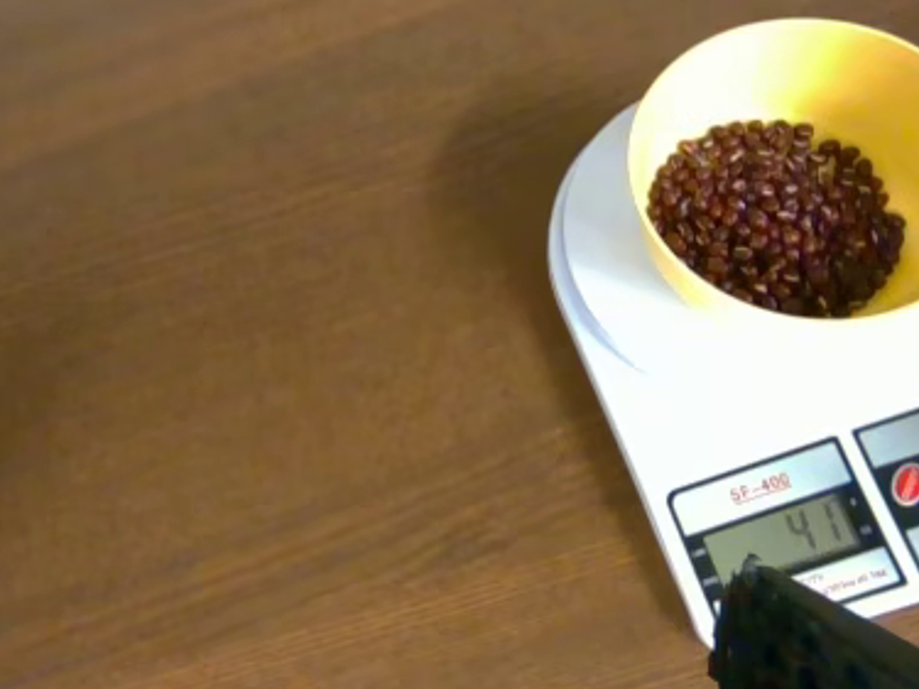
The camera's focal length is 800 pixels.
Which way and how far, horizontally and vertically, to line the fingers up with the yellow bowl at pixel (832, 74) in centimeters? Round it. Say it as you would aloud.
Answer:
eighteen centimetres to the right and two centimetres up
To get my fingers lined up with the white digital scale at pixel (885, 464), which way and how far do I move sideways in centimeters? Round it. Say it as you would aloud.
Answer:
nineteen centimetres to the right
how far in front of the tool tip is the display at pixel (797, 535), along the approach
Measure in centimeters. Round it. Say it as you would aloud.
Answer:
sixteen centimetres
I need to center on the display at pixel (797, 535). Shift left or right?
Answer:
right
